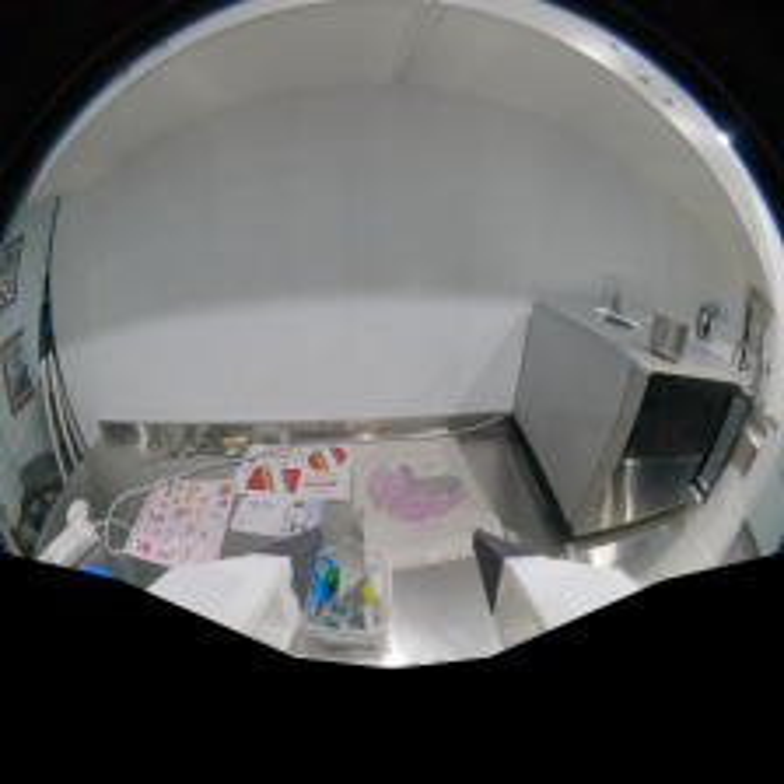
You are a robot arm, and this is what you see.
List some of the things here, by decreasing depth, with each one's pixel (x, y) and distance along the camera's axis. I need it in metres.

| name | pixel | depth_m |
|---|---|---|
| white paper with puzzle print | [421, 502] | 0.482 |
| white paper with puzzle print | [257, 516] | 0.438 |
| pink sticker sheet | [183, 519] | 0.403 |

